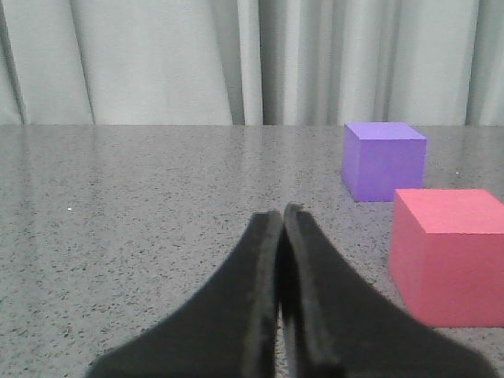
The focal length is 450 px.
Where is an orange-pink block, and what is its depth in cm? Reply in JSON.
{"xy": [462, 251], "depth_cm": 23.9}
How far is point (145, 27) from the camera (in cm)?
62.0
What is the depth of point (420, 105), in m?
0.685
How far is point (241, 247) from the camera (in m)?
0.098
